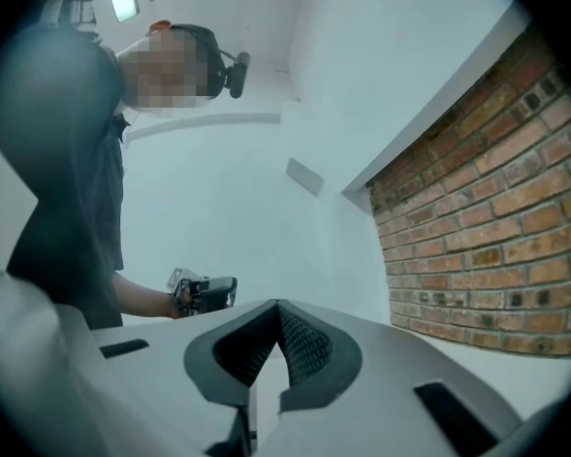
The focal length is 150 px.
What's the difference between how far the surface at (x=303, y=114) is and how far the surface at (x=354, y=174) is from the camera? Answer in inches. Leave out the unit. 11
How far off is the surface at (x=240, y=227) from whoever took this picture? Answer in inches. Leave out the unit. 28
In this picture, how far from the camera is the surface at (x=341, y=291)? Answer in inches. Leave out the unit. 25
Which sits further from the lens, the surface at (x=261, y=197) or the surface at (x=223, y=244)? surface at (x=261, y=197)
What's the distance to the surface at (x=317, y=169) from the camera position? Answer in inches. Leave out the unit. 28
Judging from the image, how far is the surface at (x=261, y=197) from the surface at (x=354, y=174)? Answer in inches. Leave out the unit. 19
